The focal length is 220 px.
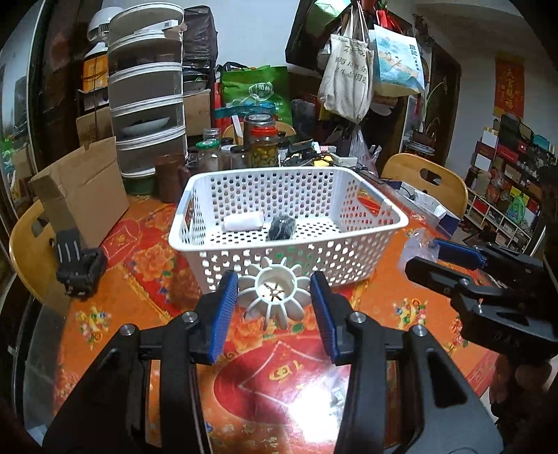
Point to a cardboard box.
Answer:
(84, 189)

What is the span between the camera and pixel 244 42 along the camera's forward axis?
103.8 centimetres

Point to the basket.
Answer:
(279, 241)

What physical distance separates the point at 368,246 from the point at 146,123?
633 mm

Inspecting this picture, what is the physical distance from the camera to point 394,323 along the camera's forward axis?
256 mm

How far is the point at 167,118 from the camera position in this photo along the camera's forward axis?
531 millimetres

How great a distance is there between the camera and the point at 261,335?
9.91 inches

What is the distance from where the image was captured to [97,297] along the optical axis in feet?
0.851

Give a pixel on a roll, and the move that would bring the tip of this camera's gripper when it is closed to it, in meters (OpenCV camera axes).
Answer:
(243, 221), offset (-0.056, -0.032, 0.275)

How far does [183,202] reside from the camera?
0.914 ft

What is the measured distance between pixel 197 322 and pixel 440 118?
3172mm

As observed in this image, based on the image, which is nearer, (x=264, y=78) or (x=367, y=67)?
(x=367, y=67)

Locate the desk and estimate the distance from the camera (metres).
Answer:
(146, 276), 0.317 metres

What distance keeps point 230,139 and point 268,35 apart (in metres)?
1.054

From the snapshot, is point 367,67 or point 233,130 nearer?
point 367,67

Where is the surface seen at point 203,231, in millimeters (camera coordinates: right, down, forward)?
(-129, 21, 378)

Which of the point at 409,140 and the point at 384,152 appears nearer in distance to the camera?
the point at 384,152

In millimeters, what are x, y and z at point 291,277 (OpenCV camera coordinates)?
(10, 31, 113)

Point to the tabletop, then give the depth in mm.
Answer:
(146, 244), 384 mm

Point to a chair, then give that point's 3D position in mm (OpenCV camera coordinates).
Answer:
(429,182), at (648, -156, 707)

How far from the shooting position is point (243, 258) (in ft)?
0.727

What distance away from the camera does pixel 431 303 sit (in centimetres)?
27.4

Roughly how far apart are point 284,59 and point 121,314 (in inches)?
62.31
